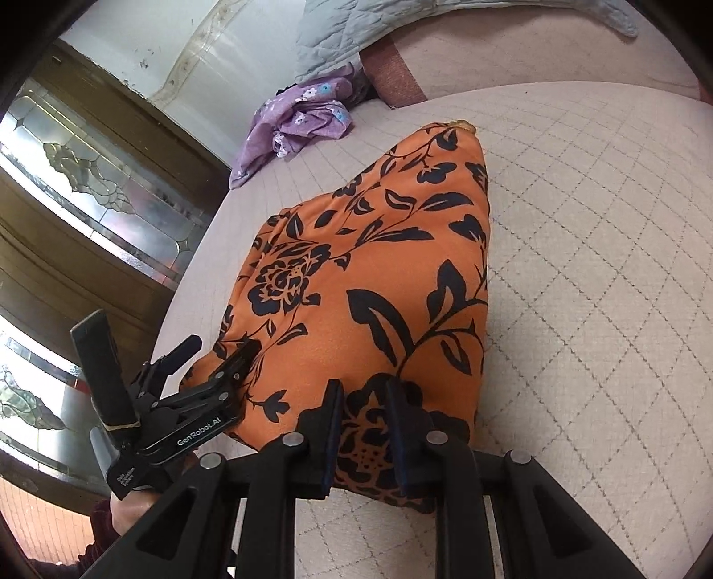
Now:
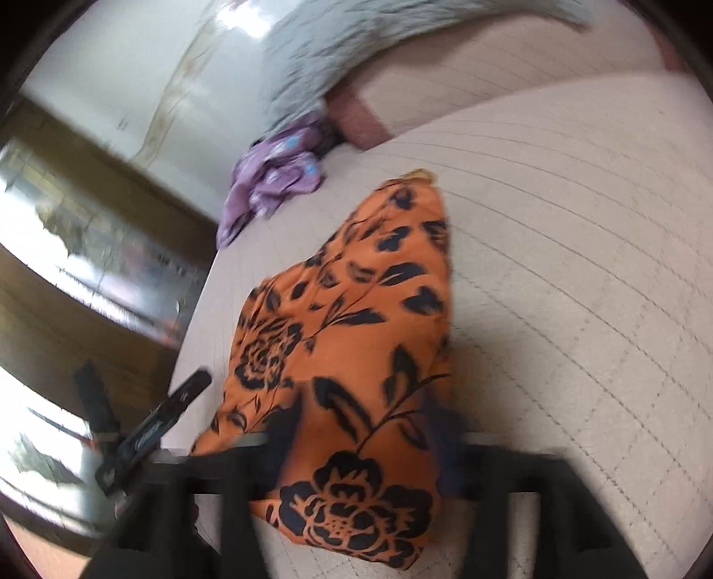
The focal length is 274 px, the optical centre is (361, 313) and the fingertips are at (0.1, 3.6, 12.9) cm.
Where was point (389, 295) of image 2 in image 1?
[434, 219]
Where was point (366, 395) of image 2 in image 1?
[410, 308]
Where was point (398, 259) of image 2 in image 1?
[443, 189]
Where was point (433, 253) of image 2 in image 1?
[477, 189]
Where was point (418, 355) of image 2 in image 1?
[464, 274]
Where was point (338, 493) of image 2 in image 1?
[376, 419]
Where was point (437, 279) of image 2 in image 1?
[481, 212]
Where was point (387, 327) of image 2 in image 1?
[433, 245]
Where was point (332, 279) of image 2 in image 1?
[366, 206]
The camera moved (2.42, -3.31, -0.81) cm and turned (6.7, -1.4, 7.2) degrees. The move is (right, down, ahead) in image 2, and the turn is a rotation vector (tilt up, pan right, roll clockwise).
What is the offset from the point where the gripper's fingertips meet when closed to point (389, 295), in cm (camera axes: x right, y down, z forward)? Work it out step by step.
Match in image 1: (434, 219)
Lens distortion: too large to triangulate
Depth ≈ 16.6 cm
Right of the camera = (x - centre x) · depth / focal length = (389 - 361) · 16.6 / 274 = 1.7 cm
Down from the camera = (y - centre y) · depth / focal length = (295 - 313) · 16.6 / 274 = -1.1 cm
Offset = (right, down, depth) - fingertips = (1.7, -1.1, 16.6) - (0.1, 3.6, 12.9) = (1.6, -4.7, 3.7) cm
Between the fingers? no
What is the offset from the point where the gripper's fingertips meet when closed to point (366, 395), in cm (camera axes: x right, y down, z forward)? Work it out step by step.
Match in image 1: (410, 308)
Lens distortion: small
With the camera's turn undone = (410, 308) rotated by (-6.7, 1.4, -7.2) degrees = (418, 334)
Disparity in y = 334 - 395 = -61 px
Pixels from centre = 334 - 313 = 21 px
Depth = (focal length · move down - pixels from centre · move ahead) / disparity = (274 · (-3.31) - 21 · (-0.81)) / (-61) = (-906.94 - (-17.01)) / (-61) = -889.93 / (-61) = 14.6 cm
Right of the camera = (x - centre x) · depth / focal length = (366 - 361) · 14.6 / 274 = 0.3 cm
Down from the camera = (y - centre y) · depth / focal length = (395 - 313) · 14.6 / 274 = 4.4 cm
Offset = (right, down, depth) - fingertips = (0.3, 4.4, 14.6) - (0.1, 3.6, 12.9) = (0.2, 0.8, 1.7) cm
Between the fingers? maybe
